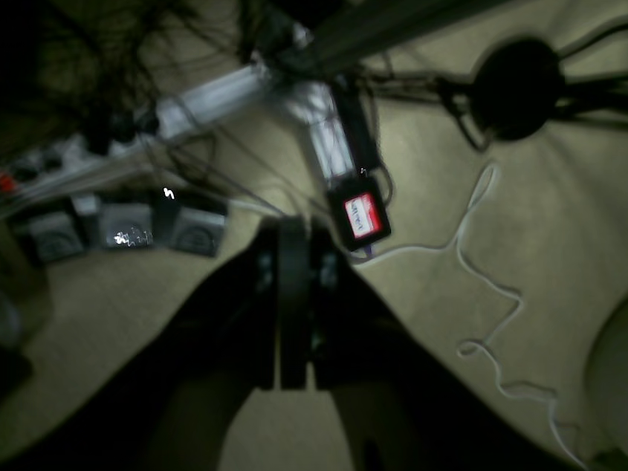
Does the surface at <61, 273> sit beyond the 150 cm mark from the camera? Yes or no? no
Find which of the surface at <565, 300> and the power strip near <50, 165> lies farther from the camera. the surface at <565, 300>
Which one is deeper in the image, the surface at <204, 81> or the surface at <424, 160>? the surface at <424, 160>
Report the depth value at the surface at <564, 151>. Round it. 102 cm
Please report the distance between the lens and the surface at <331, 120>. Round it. 72 cm
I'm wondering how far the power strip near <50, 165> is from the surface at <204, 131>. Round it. 25 cm
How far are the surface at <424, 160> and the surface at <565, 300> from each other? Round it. 60 cm
